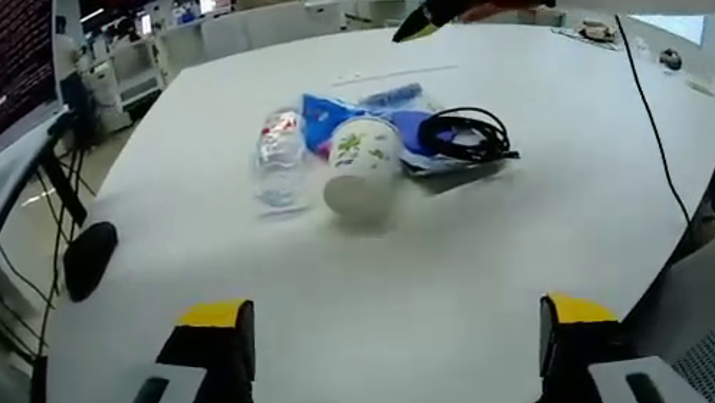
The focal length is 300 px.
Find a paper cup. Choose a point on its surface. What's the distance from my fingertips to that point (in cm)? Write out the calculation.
Where the fingertips would meet: at (390, 286), depth ≈ 12.4 cm
Paper cup: at (364, 163), depth ≈ 24.9 cm
Forward = object depth - fingertip depth = 24.9 - 12.4 = 12.5 cm
Right of the fingertips ≈ -2.4 cm
Down from the fingertips ≈ -5.5 cm
Straight-line distance = sqrt(forward^2 + right^2 + down^2) = sqrt(12.5^2 + (-2.4)^2 + (-5.5)^2) = 13.9 cm
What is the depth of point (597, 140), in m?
0.391
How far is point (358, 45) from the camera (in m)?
0.881
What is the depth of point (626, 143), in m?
0.386
